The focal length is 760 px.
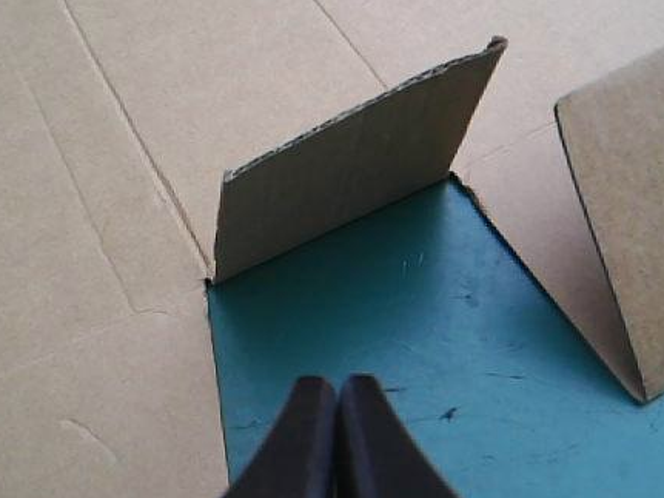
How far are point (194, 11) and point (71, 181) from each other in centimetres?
9.9

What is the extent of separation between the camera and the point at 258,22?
330mm

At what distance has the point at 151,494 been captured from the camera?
0.229m

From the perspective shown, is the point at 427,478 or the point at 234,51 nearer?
the point at 427,478

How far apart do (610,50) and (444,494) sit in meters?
0.279

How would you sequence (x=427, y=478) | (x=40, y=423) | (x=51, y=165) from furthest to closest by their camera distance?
(x=51, y=165)
(x=40, y=423)
(x=427, y=478)

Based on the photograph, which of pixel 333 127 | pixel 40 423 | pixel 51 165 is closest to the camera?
pixel 333 127

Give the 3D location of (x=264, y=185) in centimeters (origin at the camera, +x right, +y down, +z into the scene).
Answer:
(-1.9, -1.7, 20.9)

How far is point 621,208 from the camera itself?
22.9 cm

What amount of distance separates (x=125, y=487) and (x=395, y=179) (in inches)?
5.10

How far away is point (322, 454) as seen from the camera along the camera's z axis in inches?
3.70

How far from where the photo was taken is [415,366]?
24.9 centimetres

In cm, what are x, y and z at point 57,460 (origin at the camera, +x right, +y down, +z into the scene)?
(-8.4, 6.4, 23.4)

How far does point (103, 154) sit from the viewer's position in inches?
11.57

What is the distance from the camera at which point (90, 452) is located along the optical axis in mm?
236

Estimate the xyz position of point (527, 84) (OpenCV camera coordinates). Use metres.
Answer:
(0.080, -0.067, 0.311)

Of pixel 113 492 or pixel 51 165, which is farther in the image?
pixel 51 165

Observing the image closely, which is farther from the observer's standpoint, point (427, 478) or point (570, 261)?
point (570, 261)

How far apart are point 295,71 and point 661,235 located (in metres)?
0.158

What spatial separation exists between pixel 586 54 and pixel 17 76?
237 mm

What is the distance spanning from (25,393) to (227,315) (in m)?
0.068

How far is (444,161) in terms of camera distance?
268mm

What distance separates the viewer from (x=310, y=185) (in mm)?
225
